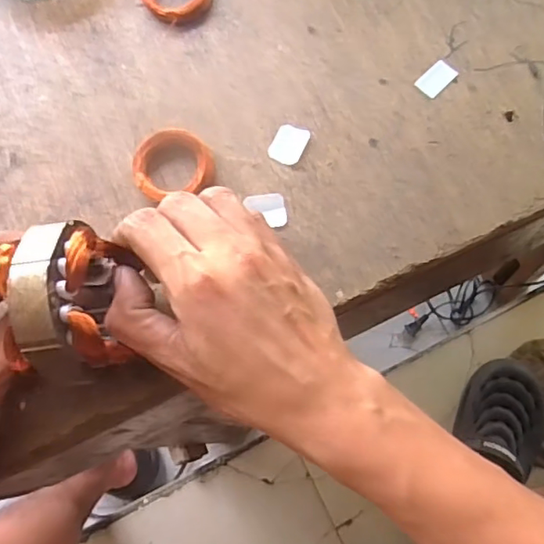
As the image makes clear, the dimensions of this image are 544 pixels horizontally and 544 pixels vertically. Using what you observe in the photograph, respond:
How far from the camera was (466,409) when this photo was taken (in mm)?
700

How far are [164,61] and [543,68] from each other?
24.1 cm

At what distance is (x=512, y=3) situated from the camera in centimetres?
35.2

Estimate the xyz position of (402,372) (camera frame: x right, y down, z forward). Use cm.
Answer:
(19.2, 14.7, 77.8)

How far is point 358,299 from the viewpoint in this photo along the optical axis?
0.316m

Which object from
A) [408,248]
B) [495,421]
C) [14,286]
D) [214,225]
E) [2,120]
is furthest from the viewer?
[495,421]

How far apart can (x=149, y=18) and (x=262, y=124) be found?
10.5cm

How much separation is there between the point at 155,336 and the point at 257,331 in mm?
53

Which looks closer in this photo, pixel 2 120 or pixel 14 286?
pixel 14 286

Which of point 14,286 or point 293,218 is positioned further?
point 293,218

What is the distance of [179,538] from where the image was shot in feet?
2.490

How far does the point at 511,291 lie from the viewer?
2.966 ft

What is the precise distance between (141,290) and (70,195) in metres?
0.101

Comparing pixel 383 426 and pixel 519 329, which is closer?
pixel 383 426

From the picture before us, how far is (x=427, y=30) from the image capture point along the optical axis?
0.354 m

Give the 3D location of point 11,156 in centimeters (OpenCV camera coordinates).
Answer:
(-15.4, -6.9, 36.6)

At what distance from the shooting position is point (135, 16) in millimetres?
380

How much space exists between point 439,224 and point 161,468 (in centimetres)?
76.6

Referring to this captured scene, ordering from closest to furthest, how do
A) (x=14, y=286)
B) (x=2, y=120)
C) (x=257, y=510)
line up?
(x=14, y=286), (x=2, y=120), (x=257, y=510)

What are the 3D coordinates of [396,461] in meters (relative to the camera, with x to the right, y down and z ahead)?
(0.059, 0.089, 0.249)

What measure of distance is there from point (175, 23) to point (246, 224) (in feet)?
0.558

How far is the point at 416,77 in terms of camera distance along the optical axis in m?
0.345

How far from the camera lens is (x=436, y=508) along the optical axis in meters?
0.246
